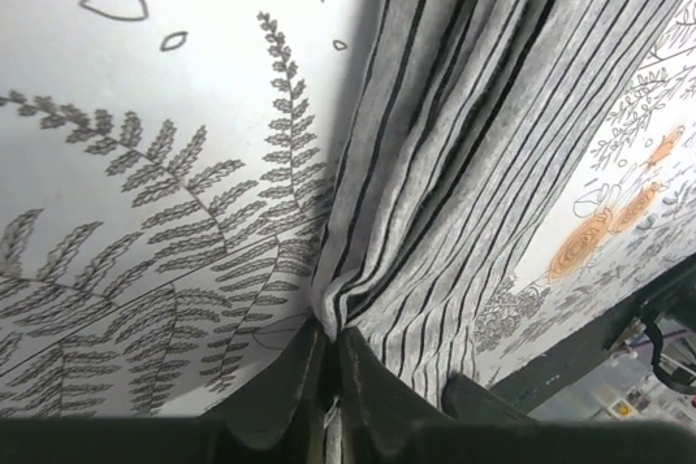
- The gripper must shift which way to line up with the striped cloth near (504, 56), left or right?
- Right
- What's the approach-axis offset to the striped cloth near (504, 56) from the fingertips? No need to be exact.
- 2 centimetres
